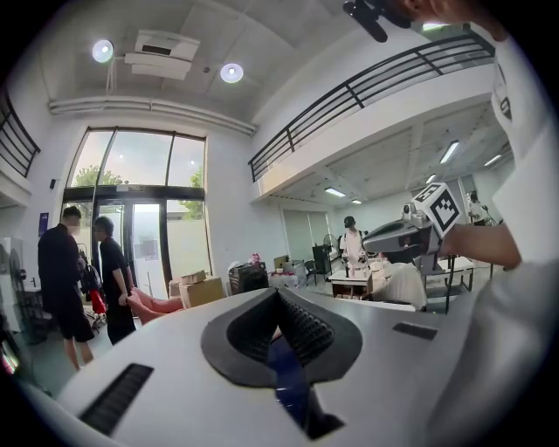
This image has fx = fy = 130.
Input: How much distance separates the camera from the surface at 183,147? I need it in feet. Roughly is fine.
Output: 9
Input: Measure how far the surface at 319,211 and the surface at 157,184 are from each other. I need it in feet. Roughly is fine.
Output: 19
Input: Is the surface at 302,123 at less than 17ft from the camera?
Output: yes
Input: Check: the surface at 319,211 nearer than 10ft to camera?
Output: no
